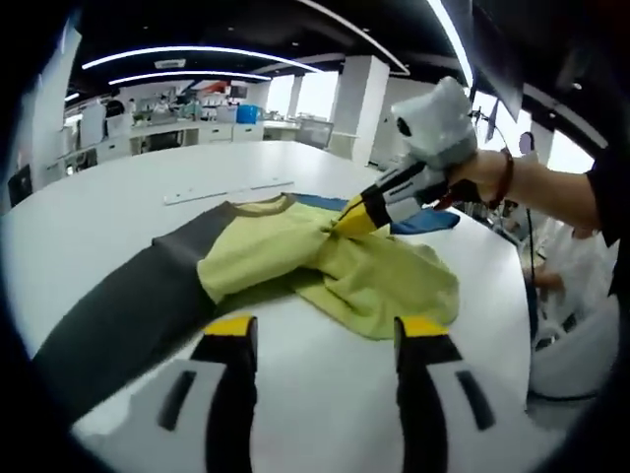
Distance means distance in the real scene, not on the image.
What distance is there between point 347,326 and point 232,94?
558.2cm

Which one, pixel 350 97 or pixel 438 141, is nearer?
pixel 438 141

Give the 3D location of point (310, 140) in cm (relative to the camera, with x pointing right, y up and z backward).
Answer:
(-17.0, 125.3, -262.2)

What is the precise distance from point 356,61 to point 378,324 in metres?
5.061

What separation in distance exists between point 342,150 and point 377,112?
1.485 metres

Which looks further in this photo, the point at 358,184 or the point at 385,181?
the point at 358,184

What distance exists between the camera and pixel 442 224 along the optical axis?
0.437 m

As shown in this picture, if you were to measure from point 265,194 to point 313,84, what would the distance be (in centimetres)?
632.9

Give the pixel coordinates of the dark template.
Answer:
(118, 310)

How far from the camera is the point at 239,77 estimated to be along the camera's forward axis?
5136 mm

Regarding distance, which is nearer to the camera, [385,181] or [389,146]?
[385,181]

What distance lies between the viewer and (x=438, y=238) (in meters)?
0.379

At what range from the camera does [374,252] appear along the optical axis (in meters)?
0.219

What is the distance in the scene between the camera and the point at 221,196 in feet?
1.172

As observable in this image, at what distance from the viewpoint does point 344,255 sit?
21.9cm

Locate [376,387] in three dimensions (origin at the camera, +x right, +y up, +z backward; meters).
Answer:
(0.042, -0.120, -0.125)

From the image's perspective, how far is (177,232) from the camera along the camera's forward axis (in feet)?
0.766

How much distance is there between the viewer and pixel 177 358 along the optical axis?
0.108m

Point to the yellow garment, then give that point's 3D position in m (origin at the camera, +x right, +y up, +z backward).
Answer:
(325, 258), at (0.002, -0.027, -0.218)
